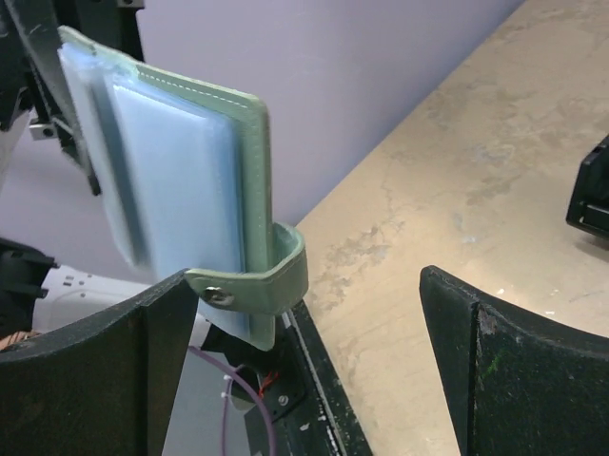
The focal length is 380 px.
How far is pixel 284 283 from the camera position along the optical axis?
0.131 m

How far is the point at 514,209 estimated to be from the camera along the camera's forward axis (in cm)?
46.3

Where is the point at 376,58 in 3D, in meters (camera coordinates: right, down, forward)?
(0.123, -0.330, 0.701)

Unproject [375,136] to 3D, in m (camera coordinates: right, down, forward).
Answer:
(0.134, -0.201, 0.776)

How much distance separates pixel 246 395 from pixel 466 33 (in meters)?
0.778

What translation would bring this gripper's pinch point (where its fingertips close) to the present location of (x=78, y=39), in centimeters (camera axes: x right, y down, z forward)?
(-10.0, -10.0, 1.1)

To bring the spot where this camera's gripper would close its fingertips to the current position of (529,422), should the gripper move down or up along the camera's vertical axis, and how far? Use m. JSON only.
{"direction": "down", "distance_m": 0.023}

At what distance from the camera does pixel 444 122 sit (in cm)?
64.8

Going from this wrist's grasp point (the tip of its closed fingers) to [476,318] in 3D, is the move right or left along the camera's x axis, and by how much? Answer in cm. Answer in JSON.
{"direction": "right", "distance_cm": 4.5}

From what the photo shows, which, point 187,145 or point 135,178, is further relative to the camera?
point 135,178

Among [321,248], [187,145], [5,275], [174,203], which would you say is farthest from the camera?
[321,248]

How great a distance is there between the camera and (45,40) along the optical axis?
0.203 meters

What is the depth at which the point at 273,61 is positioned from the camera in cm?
65.2

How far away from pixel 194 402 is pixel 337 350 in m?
0.315

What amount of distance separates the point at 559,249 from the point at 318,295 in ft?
1.139

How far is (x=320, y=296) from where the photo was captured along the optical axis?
0.612 metres

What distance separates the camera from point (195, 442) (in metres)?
0.605

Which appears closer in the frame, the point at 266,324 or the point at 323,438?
the point at 266,324

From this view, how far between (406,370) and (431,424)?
0.218ft

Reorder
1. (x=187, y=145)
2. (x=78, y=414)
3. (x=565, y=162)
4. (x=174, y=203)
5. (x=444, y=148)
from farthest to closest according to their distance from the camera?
(x=444, y=148)
(x=565, y=162)
(x=174, y=203)
(x=187, y=145)
(x=78, y=414)

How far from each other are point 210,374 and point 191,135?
65.6 cm

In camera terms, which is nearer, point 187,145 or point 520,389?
point 520,389

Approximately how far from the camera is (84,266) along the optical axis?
2.401 feet

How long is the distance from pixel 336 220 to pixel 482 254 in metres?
0.295

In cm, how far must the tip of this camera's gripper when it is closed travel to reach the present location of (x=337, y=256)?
49.3

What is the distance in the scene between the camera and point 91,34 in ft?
0.693

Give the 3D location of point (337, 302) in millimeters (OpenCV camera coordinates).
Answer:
(41, 108, 580)
